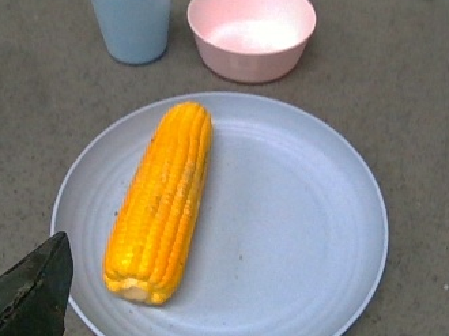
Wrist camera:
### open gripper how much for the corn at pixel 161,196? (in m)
0.048

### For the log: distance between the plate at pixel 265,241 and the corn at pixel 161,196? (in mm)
85

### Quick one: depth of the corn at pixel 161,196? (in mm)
347

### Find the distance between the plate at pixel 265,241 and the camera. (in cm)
38.1

